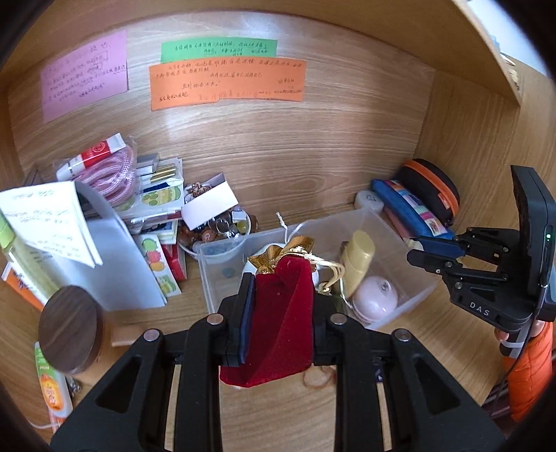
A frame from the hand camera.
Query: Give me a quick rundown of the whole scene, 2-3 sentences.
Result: A wooden desk or shelf space is crowded with small items around a pale open bin in the middle. Papers are stuck to the back panel, with a metal bookend, booklets and a pink coil on the left. A black robot arm stands on the right, and dark gripper fingers reach in from the bottom.
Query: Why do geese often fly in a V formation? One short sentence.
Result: It saves energy, since each bird gets lift from the air moved by the one ahead.
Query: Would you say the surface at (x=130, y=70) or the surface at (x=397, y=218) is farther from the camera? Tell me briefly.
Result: I think the surface at (x=397, y=218).
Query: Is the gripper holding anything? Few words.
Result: A dark red pouch with gold trim
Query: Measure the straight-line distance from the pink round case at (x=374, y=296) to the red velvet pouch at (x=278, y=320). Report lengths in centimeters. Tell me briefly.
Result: Around 19 centimetres, point to point.
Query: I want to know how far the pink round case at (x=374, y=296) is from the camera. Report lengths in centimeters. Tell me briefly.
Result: Estimated at 23 centimetres.
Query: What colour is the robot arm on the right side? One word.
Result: Black
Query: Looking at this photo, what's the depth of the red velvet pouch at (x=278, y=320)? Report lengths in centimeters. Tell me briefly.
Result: Depth: 9 centimetres.
